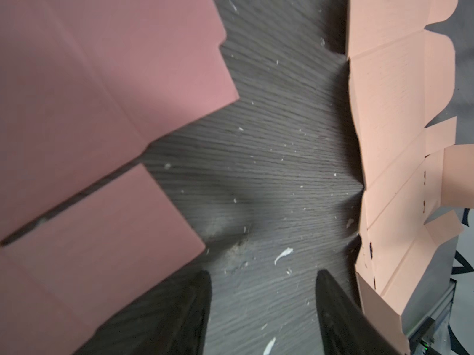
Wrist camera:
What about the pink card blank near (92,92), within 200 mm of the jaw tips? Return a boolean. True
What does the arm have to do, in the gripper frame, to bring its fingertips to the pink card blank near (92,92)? Left by 54 mm, then up by 80 mm, then forward by 7 mm
